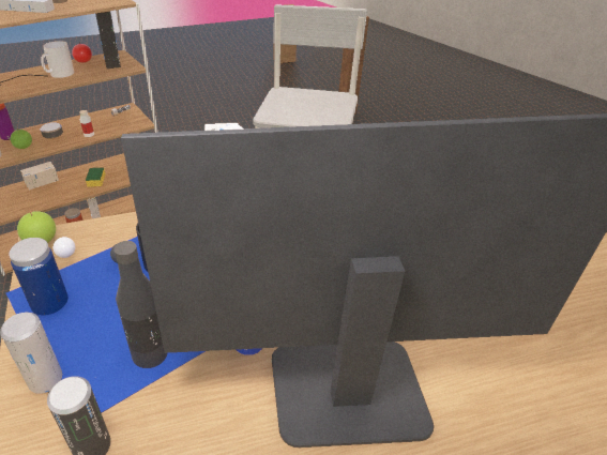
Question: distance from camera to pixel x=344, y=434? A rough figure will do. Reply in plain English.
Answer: 0.68 m or so.

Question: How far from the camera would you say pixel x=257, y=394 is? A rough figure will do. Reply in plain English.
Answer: Close to 0.73 m.

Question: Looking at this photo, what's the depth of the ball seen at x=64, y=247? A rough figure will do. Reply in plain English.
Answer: The camera is 0.91 m from the ball seen at x=64, y=247.

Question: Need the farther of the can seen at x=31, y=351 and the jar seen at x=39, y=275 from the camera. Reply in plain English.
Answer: That's the jar.

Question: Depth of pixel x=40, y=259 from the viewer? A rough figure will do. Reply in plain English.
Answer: That's 0.74 m.

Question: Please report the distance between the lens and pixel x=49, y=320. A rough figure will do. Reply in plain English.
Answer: Estimated at 0.80 m.

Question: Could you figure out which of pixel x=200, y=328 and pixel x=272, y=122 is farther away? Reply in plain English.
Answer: The more distant is pixel x=272, y=122.

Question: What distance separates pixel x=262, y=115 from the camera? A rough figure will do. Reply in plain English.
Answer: 2.20 m.

